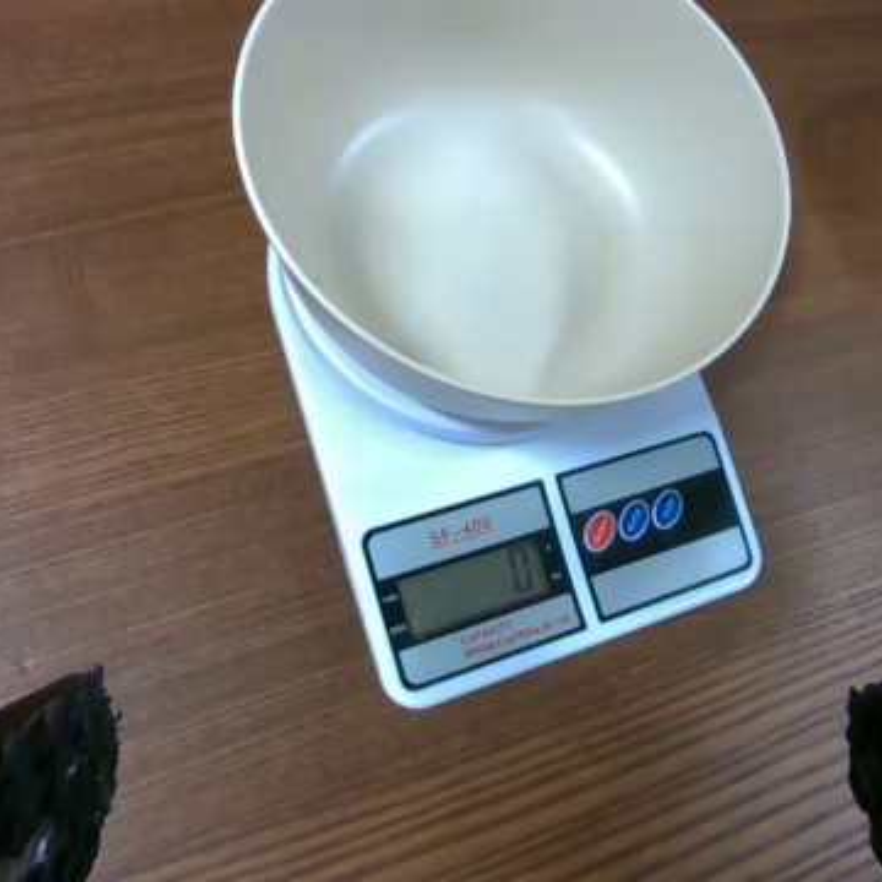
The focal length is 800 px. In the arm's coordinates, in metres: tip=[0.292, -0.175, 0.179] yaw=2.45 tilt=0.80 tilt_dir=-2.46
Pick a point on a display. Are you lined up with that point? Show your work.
Display: pixel (454, 596)
Spot straight below the gripper: (381, 713)
Gap right in the image ≈ 0.021 m
Gap up in the image ≈ 0.038 m
Image right, in the arm's axes = (cos(yaw), sin(yaw)) = (cos(2.45), sin(2.45)) = (-0.770, 0.638)
Image up, in the arm's axes = (-sin(yaw), cos(yaw)) = (-0.638, -0.770)
Move = gap right × image right + gap up × image up = 0.021 × (-0.770, 0.638) + 0.038 × (-0.638, -0.770) = (-0.040, -0.016) m
Target = tip + move = (0.292, -0.175) + (-0.040, -0.016) = (0.252, -0.191) m
Distance to move = √((-0.040)² + (-0.016)²) = 0.043 m
Lined up (within 0.02 m)? 0.043 ≥ 0.02, so no
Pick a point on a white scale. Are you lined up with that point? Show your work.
White scale: pixel (540, 537)
Spot straight below the gripper: (381, 713)
Gap right in the image ≈ 0.051 m
Gap up in the image ≈ 0.061 m
Image right, in the arm's axes = (cos(yaw), sin(yaw)) = (cos(2.45), sin(2.45)) = (-0.770, 0.638)
Image up, in the arm's axes = (-sin(yaw), cos(yaw)) = (-0.638, -0.770)
Move = gap right × image right + gap up × image up = 0.051 × (-0.770, 0.638) + 0.061 × (-0.638, -0.770) = (-0.078, -0.014) m
Target = tip + move = (0.292, -0.175) + (-0.078, -0.014) = (0.214, -0.189) m
Distance to move = √((-0.078)² + (-0.014)²) = 0.079 m
Lined up (within 0.02 m)? 0.079 ≥ 0.02, so no
